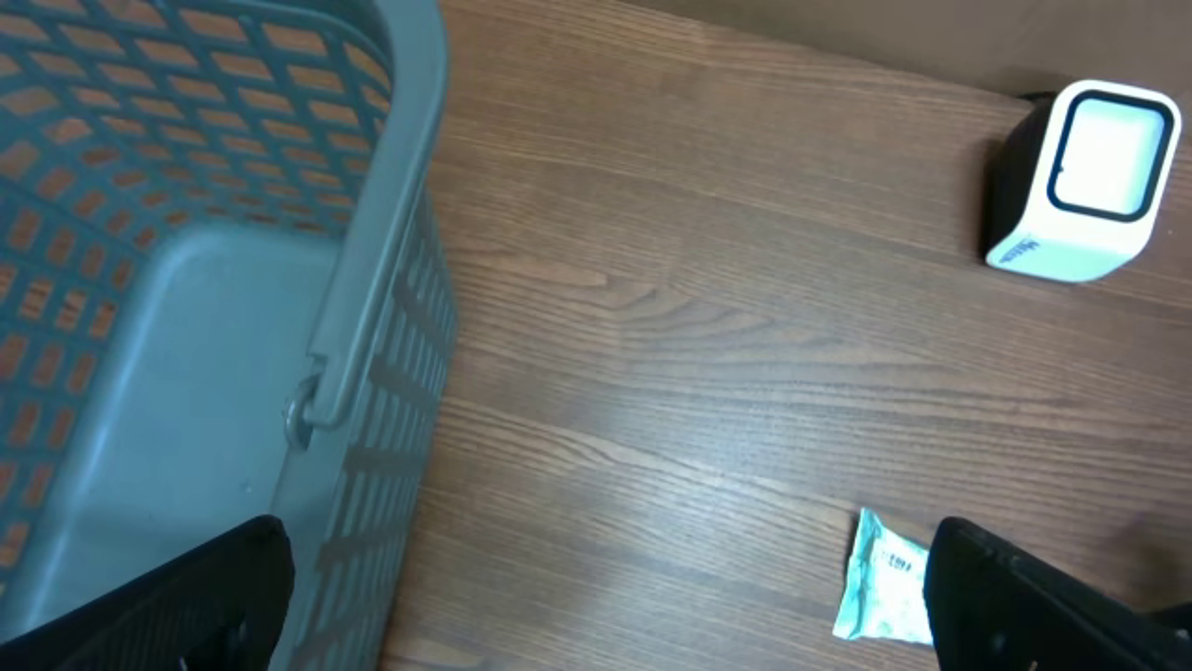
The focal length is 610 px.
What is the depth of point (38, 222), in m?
0.35
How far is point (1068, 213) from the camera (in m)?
0.43
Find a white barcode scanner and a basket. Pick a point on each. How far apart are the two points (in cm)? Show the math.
White barcode scanner: pixel (1083, 161), depth ~ 42.5 cm
Basket: pixel (230, 304), depth ~ 45.5 cm
Gap in the image plane ~ 63.2 cm
Depth gap = 45.5 - 42.5 = 3.0 cm
Distance = sqrt(gap in the image plane**2 + depth gap**2) = sqrt(63.2**2 + 3.0**2) = 63.3 cm
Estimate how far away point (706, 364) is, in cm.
46.1
